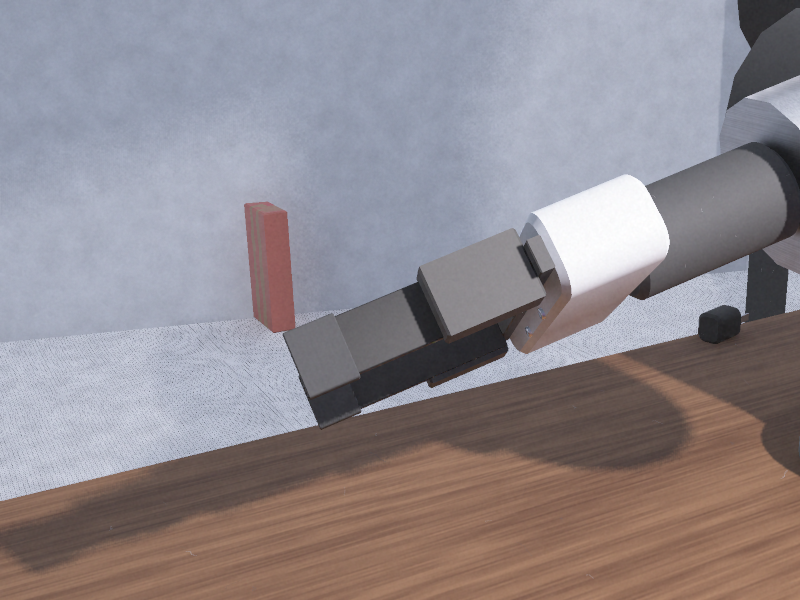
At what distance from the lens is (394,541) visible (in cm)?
58.7

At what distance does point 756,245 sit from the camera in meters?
0.434

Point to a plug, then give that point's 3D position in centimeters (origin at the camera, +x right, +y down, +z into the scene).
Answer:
(720, 324), at (27.2, 2.1, 86.1)

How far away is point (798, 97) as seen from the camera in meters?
0.424

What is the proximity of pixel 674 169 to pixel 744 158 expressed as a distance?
2737 millimetres

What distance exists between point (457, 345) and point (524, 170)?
100.51 inches

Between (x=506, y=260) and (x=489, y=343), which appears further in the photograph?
(x=489, y=343)

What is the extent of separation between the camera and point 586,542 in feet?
1.898

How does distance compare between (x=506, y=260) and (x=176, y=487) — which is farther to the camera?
(x=176, y=487)

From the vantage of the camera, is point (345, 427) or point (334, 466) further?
point (345, 427)

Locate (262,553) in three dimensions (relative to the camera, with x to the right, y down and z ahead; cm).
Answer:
(-7.9, 14.5, 58.0)

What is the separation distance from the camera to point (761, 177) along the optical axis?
16.75 inches

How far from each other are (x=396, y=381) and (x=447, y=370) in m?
0.024

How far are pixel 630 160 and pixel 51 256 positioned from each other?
1687 mm

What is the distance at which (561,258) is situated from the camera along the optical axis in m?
0.370

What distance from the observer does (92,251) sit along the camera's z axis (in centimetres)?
279.4

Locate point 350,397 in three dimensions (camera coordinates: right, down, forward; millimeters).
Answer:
(-23, 44, 461)

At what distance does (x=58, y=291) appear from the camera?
9.211ft
